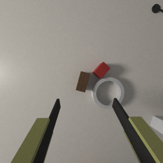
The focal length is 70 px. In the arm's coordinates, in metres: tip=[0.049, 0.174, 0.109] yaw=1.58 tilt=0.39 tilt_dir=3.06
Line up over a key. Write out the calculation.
Key: at (156, 8)
Where the gripper would land: (82, 90)
Error right in the image ~ 0.233 m
Error up in the image ~ 0.251 m
Image right, in the arm's axes = (cos(yaw), sin(yaw)) = (cos(1.58), sin(1.58)) = (-0.009, 1.000)
Image up, in the arm's axes = (-sin(yaw), cos(yaw)) = (-1.000, -0.009)
Move = error right * image right + error up * image up = 0.233 * (-0.009, 1.000) + 0.251 * (-1.000, -0.009) = (-0.253, 0.231) m
Goal = tip + move = (0.049, 0.174) + (-0.253, 0.231) = (-0.204, 0.405) m
Length of the move = sqrt((-0.253)**2 + 0.231**2) = 0.343 m
Lined up to begin with (within 0.02 m)? 0.343 >= 0.02, so no
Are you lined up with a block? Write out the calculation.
Block: at (82, 81)
Where the gripper would land: (82, 90)
Error right in the image ~ -0.002 m
Error up in the image ~ 0.029 m
Image right, in the arm's axes = (cos(yaw), sin(yaw)) = (cos(1.58), sin(1.58)) = (-0.009, 1.000)
Image up, in the arm's axes = (-sin(yaw), cos(yaw)) = (-1.000, -0.009)
Move = error right * image right + error up * image up = -0.002 * (-0.009, 1.000) + 0.029 * (-1.000, -0.009) = (-0.029, -0.002) m
Goal = tip + move = (0.049, 0.174) + (-0.029, -0.002) = (0.020, 0.172) m
Length of the move = sqrt((-0.029)**2 + (-0.002)**2) = 0.029 m
Lined up (within 0.02 m)? 0.029 >= 0.02, so no
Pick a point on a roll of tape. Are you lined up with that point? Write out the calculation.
Roll of tape: at (118, 95)
Where the gripper would land: (82, 90)
Error right in the image ~ 0.113 m
Error up in the image ~ -0.019 m
Image right, in the arm's axes = (cos(yaw), sin(yaw)) = (cos(1.58), sin(1.58)) = (-0.009, 1.000)
Image up, in the arm's axes = (-sin(yaw), cos(yaw)) = (-1.000, -0.009)
Move = error right * image right + error up * image up = 0.113 * (-0.009, 1.000) + (-0.019) * (-1.000, -0.009) = (0.018, 0.113) m
Goal = tip + move = (0.049, 0.174) + (0.018, 0.113) = (0.067, 0.287) m
Length of the move = sqrt(0.018**2 + 0.113**2) = 0.114 m
Lined up (within 0.02 m)? 0.114 >= 0.02, so no
